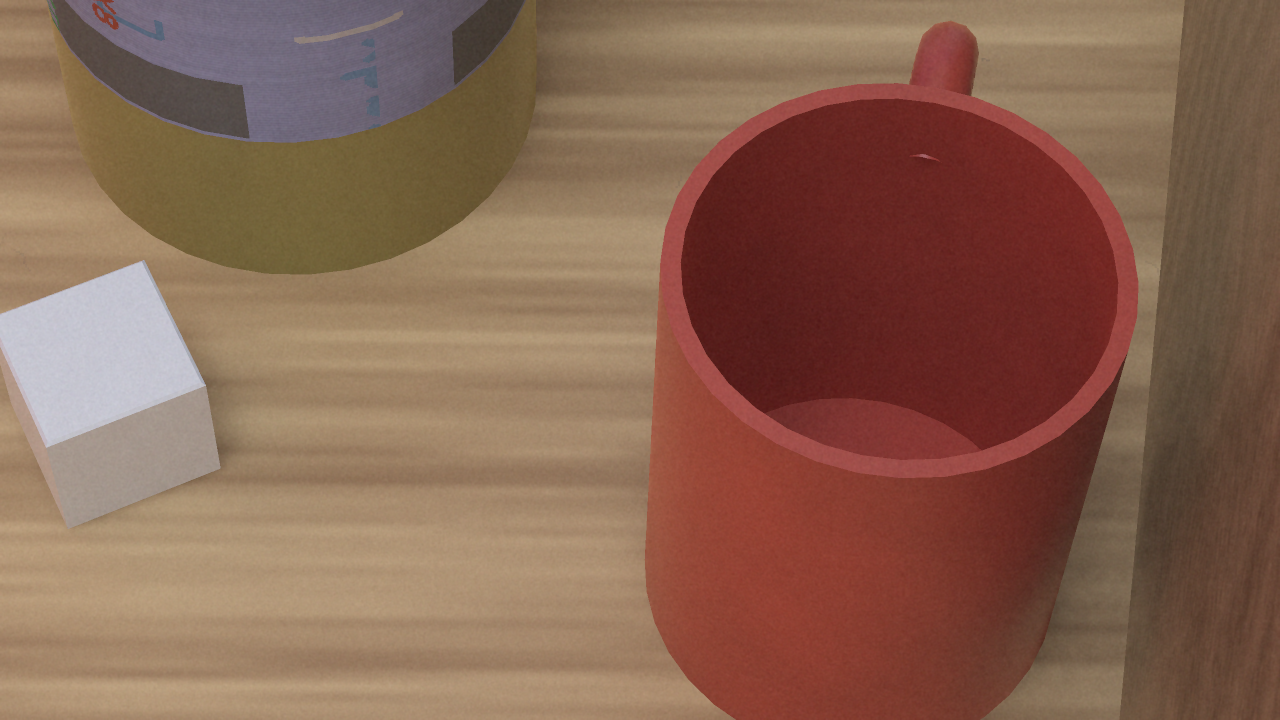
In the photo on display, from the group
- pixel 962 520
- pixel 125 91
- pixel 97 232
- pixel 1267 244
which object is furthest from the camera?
pixel 97 232

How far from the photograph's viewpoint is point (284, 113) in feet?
1.695

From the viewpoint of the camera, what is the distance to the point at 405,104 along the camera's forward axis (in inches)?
20.66

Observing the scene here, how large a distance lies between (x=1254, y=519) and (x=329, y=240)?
21.5 cm

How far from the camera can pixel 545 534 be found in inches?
20.83

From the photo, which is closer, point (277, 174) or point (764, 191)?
point (764, 191)

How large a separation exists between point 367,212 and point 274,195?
1.8cm

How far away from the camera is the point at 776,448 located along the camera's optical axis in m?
0.436

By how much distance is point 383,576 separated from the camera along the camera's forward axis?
0.524 metres

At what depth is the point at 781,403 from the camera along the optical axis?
1.766 feet

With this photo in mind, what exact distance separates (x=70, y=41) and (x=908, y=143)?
0.496ft

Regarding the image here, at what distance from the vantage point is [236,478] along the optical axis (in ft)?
1.751

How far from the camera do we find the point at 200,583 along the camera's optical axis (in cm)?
52.2

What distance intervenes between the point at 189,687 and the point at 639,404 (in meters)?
0.094

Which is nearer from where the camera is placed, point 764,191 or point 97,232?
point 764,191

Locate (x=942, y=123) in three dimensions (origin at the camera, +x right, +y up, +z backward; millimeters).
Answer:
(47, 36, -472)

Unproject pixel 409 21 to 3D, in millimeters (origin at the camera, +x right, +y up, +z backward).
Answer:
(-38, 56, -507)

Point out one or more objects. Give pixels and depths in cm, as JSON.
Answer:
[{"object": "cube", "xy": [107, 393], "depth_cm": 50.9}]
